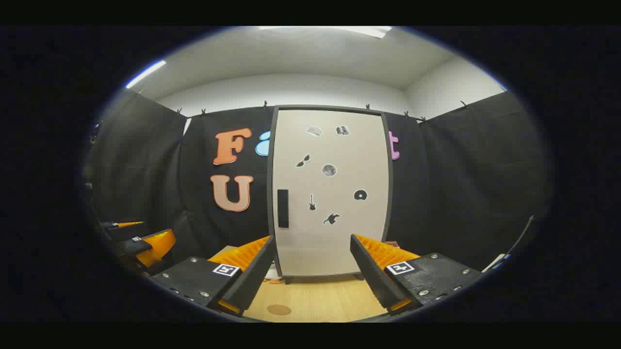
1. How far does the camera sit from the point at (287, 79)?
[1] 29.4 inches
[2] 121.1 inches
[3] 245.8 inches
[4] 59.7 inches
4
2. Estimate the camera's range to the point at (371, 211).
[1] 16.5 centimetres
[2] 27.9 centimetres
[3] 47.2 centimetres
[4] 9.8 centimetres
3
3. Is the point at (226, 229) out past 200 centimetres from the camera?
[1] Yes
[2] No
2
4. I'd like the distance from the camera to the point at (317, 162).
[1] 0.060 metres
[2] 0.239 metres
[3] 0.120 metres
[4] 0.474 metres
4
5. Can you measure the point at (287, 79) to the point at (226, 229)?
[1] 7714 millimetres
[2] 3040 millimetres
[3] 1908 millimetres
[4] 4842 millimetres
3
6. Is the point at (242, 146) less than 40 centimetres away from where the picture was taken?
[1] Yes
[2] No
2
